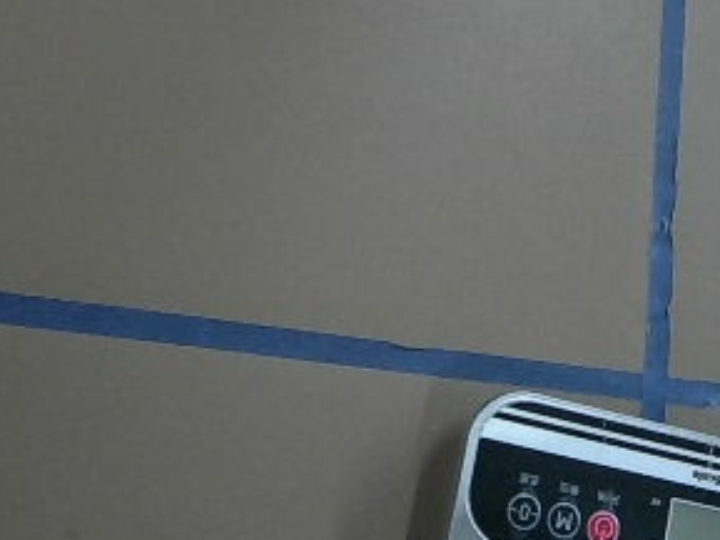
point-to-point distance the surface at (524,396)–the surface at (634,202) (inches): 3.6
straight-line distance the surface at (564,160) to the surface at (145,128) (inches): 6.0
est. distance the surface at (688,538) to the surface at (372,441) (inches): 4.5
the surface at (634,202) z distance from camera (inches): 17.1
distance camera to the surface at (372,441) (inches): 15.8
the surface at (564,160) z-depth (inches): 16.8
